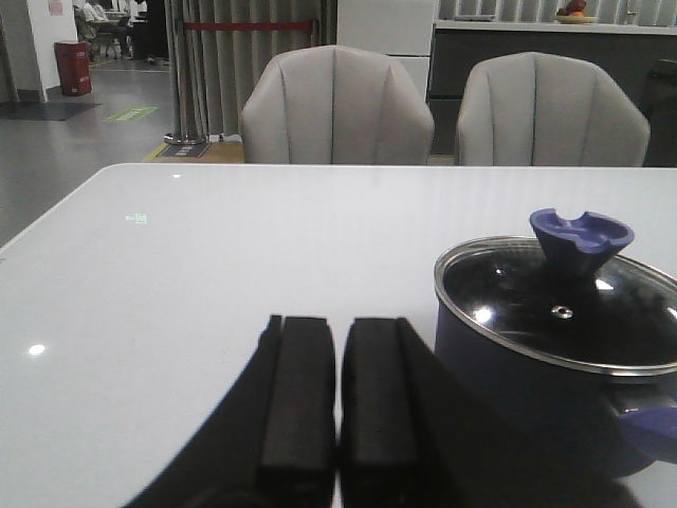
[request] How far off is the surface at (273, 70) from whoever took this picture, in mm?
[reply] 1269 millimeters.
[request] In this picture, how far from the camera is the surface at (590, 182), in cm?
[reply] 85.3 centimeters.
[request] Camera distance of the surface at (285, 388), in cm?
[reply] 8.7 centimeters.
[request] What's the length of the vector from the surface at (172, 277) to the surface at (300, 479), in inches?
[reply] 19.1 inches.
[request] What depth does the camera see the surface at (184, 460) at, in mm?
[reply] 69 millimeters.
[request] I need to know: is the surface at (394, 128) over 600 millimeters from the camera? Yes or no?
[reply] Yes.
